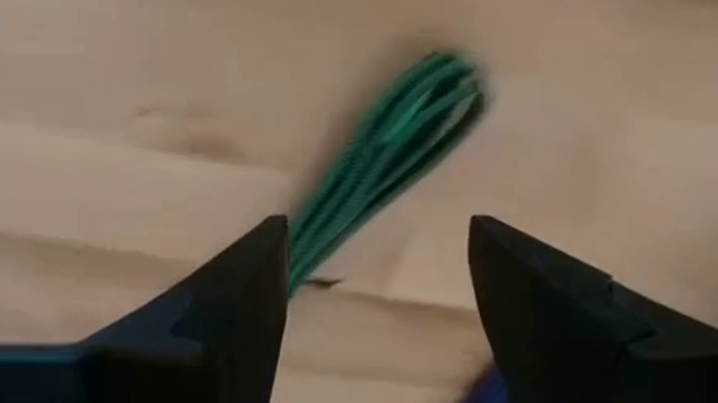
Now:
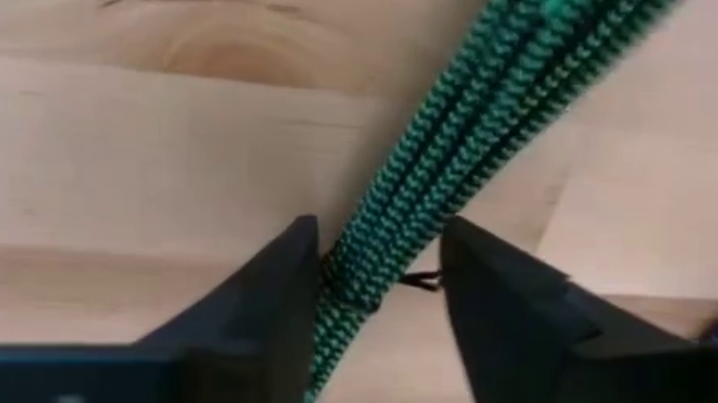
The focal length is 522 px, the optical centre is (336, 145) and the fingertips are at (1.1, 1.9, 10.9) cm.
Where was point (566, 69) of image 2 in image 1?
[400, 171]
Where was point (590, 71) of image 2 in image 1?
[415, 172]
